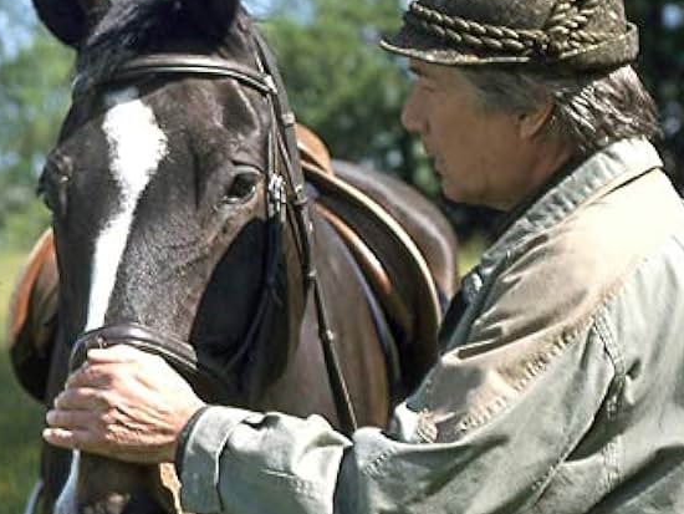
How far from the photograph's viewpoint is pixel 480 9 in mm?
2601

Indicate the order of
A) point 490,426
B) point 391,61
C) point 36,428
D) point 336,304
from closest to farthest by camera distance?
point 490,426, point 336,304, point 36,428, point 391,61

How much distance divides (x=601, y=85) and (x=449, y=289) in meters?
3.90

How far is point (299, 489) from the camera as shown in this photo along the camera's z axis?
8.28 feet

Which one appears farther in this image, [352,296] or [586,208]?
[352,296]

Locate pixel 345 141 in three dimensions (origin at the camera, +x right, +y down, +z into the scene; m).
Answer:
(0.08, -2.82, 43.99)

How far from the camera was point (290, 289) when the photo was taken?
143 inches

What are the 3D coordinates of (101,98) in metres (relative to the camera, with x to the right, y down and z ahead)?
(-0.45, -0.30, 3.41)

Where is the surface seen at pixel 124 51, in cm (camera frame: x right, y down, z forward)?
(-41, -39, 344)

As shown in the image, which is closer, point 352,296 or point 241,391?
point 241,391

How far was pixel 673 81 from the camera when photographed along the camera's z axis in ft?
117

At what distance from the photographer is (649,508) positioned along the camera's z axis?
98.8 inches

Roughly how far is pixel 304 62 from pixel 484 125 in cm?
4769

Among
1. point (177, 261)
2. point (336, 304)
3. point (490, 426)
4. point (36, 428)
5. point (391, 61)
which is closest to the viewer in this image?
point (490, 426)

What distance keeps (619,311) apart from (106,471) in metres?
0.90

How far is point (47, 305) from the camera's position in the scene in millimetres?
4923

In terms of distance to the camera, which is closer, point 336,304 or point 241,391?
point 241,391

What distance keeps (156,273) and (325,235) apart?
4.77 ft

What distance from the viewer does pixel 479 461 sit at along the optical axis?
96.1 inches

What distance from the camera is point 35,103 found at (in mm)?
66717

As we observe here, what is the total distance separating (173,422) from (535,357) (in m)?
0.58

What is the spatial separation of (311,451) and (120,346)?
1.63 feet

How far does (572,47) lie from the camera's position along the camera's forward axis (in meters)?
2.57
